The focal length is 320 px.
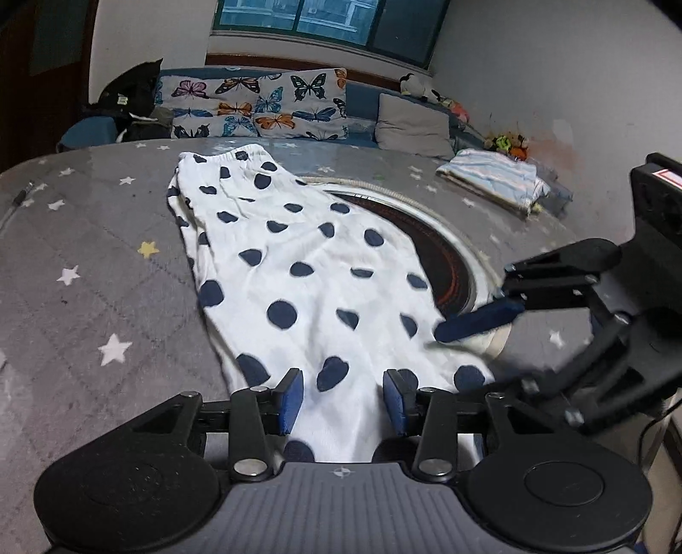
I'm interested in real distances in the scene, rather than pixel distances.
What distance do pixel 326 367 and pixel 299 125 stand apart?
6.023ft

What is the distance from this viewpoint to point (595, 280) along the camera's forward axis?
14.5cm

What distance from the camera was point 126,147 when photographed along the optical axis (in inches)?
15.28

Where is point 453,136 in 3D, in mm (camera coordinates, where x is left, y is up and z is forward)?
(-852, 1258, 2118)

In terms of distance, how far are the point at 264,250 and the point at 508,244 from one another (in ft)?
1.14

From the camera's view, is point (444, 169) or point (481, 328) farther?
point (444, 169)

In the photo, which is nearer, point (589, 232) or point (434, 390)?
point (434, 390)

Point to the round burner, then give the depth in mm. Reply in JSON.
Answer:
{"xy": [452, 264], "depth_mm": 334}

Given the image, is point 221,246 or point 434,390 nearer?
point 434,390

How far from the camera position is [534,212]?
23.63 inches

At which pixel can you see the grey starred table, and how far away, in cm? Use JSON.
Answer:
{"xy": [85, 273], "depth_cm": 19.3}

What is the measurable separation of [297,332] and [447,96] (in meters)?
3.05

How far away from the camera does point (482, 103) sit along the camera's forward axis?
80.79 inches

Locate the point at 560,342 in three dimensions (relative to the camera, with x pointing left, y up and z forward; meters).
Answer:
(-0.226, -0.045, 0.273)

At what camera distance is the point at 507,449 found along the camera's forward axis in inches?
2.42

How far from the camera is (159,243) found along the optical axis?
0.785ft

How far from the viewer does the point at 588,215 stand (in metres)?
1.47

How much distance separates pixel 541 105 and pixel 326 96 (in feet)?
4.89

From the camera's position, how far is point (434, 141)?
198.9 cm
